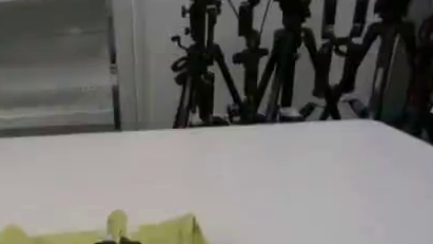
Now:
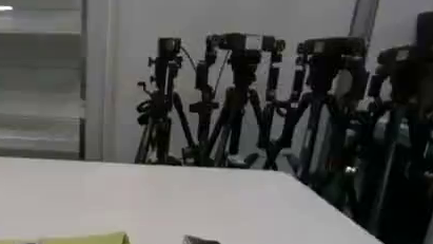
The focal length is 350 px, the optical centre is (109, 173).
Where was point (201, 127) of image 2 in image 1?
[248, 79]
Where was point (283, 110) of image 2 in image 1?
[344, 48]
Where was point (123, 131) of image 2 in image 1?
[159, 95]
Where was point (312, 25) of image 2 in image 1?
out of view
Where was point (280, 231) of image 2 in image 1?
[396, 198]
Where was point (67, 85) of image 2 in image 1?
[94, 50]
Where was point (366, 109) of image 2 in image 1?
out of view
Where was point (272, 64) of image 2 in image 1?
out of view
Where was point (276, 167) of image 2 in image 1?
[339, 116]
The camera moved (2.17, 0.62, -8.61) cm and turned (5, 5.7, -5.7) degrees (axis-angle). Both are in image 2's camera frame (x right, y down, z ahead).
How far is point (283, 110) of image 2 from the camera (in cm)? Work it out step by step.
In image 1: (344, 48)
Lens distortion: small
Without the rotation = (344, 48) rotated by (-5, -5.7, 5.7) degrees = (301, 108)
Shift in x = 301 - 283 = 18 px
Pixels from centre = 301 - 109 = 192 px
Depth = (focal length × move right - pixels from centre × move ahead) / shift = (350 × 2.17 - 192 × (-8.61)) / 18 = (759.5 - (-1653.12)) / 18 = 2412.62 / 18 = 134.0 cm
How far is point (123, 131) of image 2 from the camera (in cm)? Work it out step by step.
In image 1: (159, 95)
Lens distortion: small
Without the rotation = (159, 95) rotated by (-5, -5.7, 5.7) degrees = (129, 131)
Shift in x = 129 - 123 = 6 px, too small to triangulate
Depth by eye ≈ 160.7 cm
